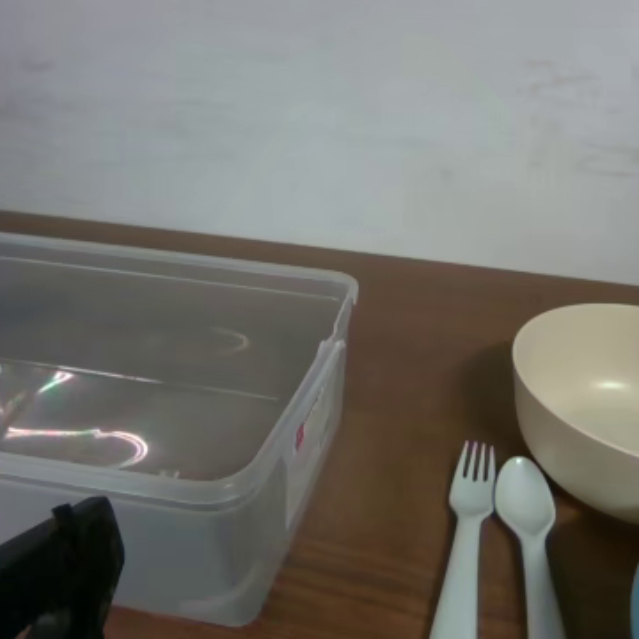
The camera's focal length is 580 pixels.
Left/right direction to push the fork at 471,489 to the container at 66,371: left.
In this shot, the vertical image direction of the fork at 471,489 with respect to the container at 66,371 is down.
